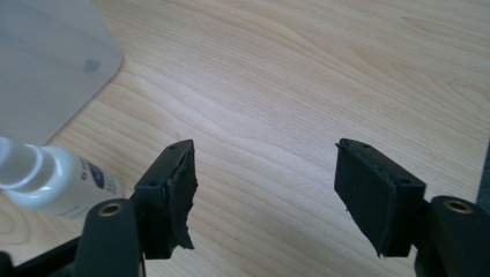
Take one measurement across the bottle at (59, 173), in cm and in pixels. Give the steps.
Actual size: about 3.0 cm
Edges: (50, 212), (66, 149)
Apparent size = sqrt((66 - 50)^2 + (212 - 149)^2) = 65 px
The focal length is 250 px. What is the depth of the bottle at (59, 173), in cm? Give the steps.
Distance = focal length * actual size / apparent size = 250 * 3.0 / 65 = 11.5 cm
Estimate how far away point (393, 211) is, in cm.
6.8
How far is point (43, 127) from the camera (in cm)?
18.4
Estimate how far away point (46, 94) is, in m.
0.20
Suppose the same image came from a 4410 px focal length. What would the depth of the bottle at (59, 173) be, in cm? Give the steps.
Distance = focal length * actual size / apparent size = 4410 * 3.0 / 65 = 203.5 cm
